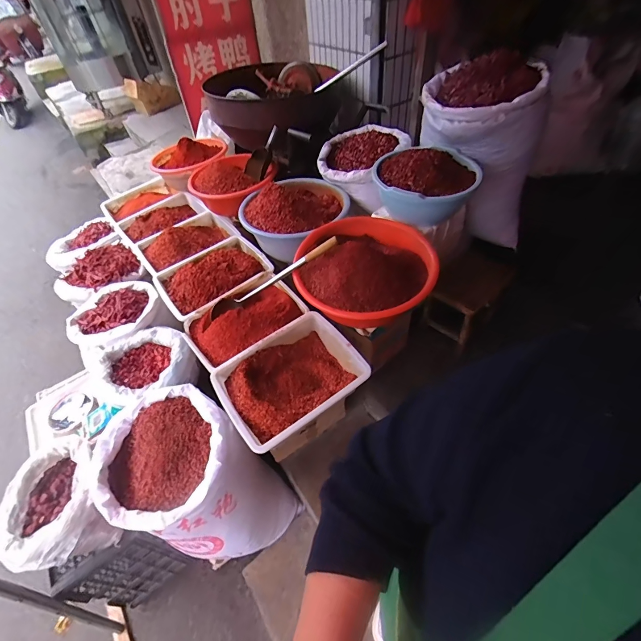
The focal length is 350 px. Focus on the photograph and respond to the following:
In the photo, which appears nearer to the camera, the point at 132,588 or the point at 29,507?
the point at 29,507

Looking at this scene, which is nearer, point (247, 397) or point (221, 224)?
point (247, 397)

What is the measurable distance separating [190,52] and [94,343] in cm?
174.7

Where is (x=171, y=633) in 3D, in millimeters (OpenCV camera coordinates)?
(-533, 1116, 1247)

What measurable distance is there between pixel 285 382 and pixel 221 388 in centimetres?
19.3

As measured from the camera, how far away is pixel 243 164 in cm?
165.9

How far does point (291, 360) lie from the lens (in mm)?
1165

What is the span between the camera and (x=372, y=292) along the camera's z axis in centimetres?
103.8

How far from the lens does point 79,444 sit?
44.12 inches

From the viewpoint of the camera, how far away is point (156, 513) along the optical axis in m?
0.879

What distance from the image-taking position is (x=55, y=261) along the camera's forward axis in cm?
166.2

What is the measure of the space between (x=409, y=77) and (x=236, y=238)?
105.9 cm

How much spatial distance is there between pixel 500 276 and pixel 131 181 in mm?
2464

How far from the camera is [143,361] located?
1.265m

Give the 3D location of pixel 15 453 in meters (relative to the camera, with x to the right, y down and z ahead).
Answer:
(-1.503, 0.656, 1.722)

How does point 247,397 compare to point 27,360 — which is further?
point 27,360

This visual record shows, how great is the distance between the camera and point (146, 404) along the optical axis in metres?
1.068

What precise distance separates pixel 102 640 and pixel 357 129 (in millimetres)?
2166

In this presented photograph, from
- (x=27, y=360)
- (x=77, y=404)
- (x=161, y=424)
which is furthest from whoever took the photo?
(x=27, y=360)

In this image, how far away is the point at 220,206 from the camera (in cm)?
149.8

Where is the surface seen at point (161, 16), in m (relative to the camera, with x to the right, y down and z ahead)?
(-0.866, -1.658, 1.908)

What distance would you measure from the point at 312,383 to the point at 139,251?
98.3 centimetres

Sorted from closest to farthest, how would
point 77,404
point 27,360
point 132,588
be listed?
1. point 132,588
2. point 77,404
3. point 27,360
